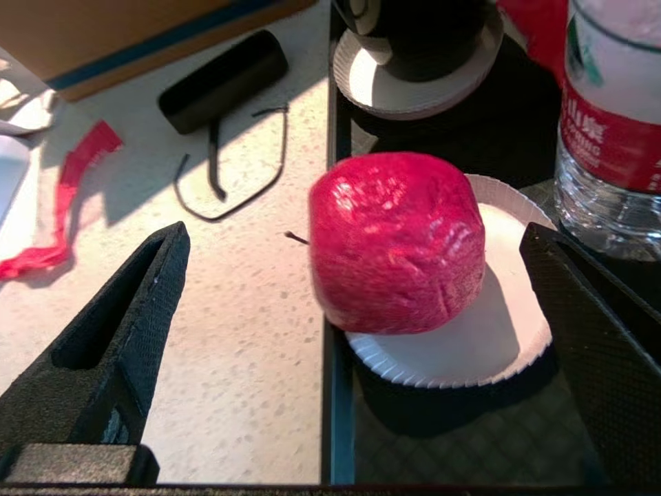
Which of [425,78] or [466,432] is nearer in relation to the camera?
[466,432]

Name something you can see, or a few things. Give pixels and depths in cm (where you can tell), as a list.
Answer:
- white paper plate (484, 344): 21.3 cm
- water bottle (656, 117)
- red apple (396, 252): 15.8 cm

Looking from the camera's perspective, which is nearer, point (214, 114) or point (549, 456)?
point (549, 456)

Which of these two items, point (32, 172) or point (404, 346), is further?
point (32, 172)

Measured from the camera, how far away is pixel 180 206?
1.114 feet

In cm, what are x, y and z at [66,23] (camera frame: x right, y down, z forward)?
(-22.4, -19.1, 37.1)

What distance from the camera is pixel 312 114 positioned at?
32.8 centimetres

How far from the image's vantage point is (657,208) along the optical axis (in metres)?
0.16

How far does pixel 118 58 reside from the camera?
1.327ft

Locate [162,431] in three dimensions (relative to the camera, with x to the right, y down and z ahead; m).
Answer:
(-0.101, 0.111, 0.266)

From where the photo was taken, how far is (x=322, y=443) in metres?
0.23

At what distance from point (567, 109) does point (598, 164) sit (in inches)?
0.84

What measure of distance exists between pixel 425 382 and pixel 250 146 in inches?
8.58

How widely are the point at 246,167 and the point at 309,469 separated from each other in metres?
0.21

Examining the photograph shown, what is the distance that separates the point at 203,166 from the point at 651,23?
299mm

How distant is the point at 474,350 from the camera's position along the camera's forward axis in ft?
0.70

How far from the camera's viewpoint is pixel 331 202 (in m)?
0.17

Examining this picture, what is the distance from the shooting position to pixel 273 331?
0.27 metres
